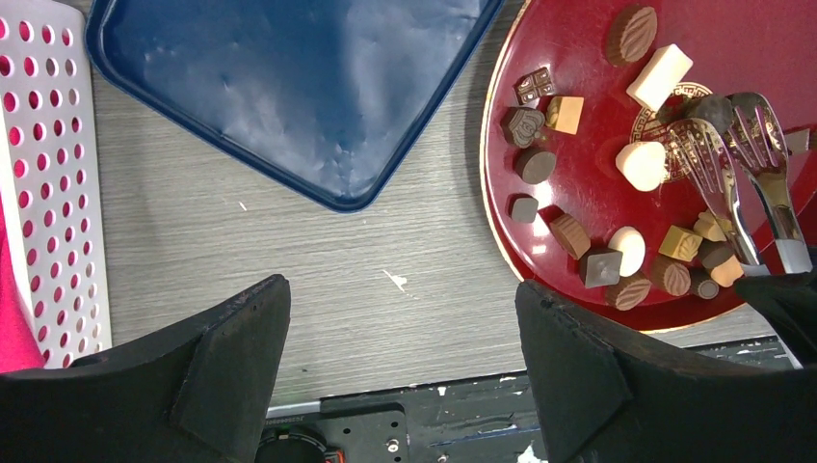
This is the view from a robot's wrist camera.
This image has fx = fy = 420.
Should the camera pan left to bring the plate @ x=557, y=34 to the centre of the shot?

no

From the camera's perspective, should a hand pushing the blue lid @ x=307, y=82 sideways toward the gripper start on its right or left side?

left

